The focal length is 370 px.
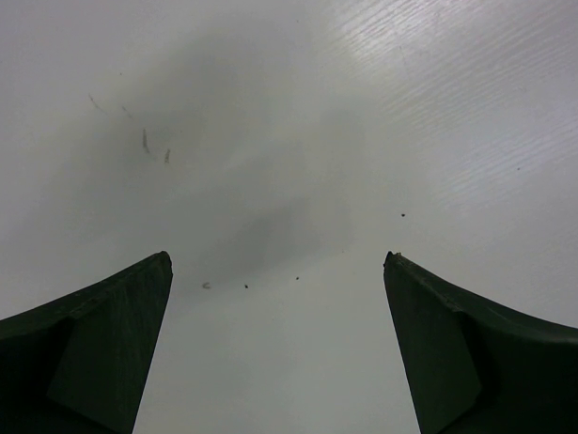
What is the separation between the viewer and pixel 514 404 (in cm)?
6.4

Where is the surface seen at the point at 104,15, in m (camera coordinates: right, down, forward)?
(-0.109, -0.119, 0.216)

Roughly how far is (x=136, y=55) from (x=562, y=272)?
333 millimetres

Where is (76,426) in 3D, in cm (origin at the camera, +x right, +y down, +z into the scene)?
(-5.0, 4.9, 8.6)

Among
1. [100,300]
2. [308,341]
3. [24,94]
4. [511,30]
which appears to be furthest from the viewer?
[308,341]

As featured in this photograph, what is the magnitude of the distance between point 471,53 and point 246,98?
13.7cm

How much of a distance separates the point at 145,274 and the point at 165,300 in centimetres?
2.5

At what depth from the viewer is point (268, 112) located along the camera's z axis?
23.4cm

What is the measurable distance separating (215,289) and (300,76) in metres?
0.172

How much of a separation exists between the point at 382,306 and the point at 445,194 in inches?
3.97

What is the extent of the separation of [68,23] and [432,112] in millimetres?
228

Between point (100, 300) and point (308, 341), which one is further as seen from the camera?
point (308, 341)

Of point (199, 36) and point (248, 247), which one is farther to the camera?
point (248, 247)

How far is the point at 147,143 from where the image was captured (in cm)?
24.6

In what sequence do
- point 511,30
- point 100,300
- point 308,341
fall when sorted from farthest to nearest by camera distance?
point 308,341 > point 511,30 > point 100,300

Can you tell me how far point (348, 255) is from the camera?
27.4 centimetres

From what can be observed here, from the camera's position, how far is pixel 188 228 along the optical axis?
27.1 cm

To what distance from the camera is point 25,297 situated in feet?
0.993

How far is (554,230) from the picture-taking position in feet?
0.844

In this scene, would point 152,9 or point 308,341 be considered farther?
point 308,341

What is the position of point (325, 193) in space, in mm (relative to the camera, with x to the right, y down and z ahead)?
(25, -17, 255)

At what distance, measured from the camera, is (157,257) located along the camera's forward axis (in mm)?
139

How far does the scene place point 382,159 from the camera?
243 millimetres
